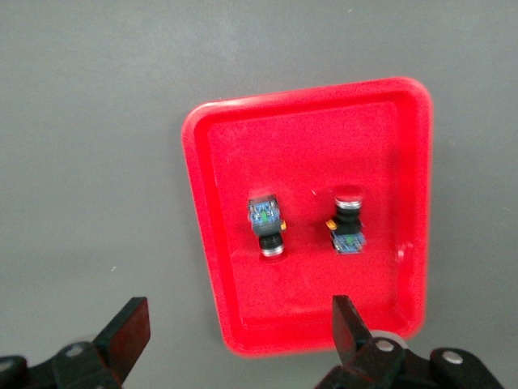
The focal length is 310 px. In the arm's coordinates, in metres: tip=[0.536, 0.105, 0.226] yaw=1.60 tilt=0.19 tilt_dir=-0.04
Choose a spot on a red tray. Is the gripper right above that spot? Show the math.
Red tray: at (197, 203)
Where the gripper would land: (254, 203)
Error right in the picture ≈ -0.062 m
Error up in the picture ≈ 0.005 m
Picture right, in the arm's axes = (cos(yaw), sin(yaw)) = (cos(1.60), sin(1.60)) = (-0.029, 1.000)
Picture up, in the arm's axes = (-sin(yaw), cos(yaw)) = (-1.000, -0.029)
Move = error right * picture right + error up * picture up = -0.062 * (-0.029, 1.000) + 0.005 * (-1.000, -0.029) = (-0.003, -0.062) m
Goal = tip + move = (0.536, 0.105) + (-0.003, -0.062) = (0.533, 0.043) m
Distance to move = sqrt((-0.003)^2 + (-0.062)^2) = 0.062 m
Lined up (within 0.02 m)? 0.062 >= 0.02, so no
